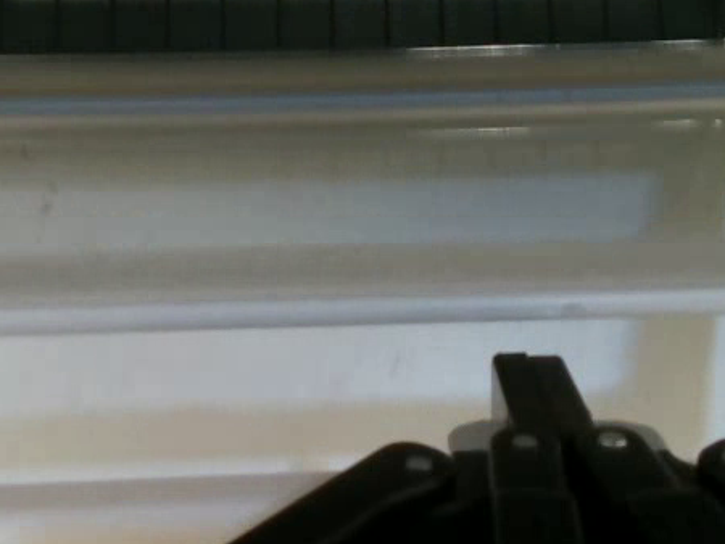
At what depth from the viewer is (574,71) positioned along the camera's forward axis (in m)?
0.40

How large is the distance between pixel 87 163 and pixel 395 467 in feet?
0.96

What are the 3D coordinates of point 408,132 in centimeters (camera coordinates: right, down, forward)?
(1.9, -5.7, 39.8)

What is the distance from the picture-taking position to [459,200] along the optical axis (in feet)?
1.29

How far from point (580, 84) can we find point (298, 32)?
0.12 metres

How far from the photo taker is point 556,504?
11.4cm

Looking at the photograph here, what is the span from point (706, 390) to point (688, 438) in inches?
0.80

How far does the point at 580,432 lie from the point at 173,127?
0.944ft

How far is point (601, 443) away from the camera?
0.447ft

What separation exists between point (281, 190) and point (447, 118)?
7.4 cm

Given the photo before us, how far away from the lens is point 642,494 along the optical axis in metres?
0.12

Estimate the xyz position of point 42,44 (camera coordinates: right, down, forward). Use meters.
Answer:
(-0.132, -0.095, 0.403)

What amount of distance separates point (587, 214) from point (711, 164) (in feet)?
0.18

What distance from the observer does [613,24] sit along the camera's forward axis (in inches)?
16.30

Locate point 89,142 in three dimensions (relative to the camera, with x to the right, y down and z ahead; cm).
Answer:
(-11.0, -5.2, 39.2)

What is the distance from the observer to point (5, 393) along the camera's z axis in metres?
0.37

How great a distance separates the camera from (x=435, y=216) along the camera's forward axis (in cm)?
39.3

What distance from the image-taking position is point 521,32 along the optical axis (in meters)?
0.41
